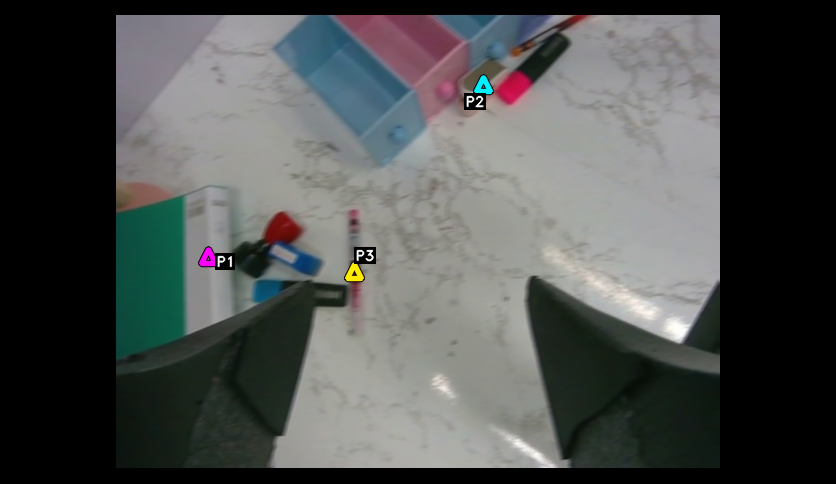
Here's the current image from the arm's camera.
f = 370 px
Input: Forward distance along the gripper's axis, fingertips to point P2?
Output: 0.310 m
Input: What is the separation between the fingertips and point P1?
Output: 0.335 m
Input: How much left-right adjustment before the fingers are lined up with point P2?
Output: 0.068 m right
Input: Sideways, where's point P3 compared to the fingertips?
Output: 0.074 m left
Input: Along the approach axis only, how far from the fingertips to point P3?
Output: 0.155 m
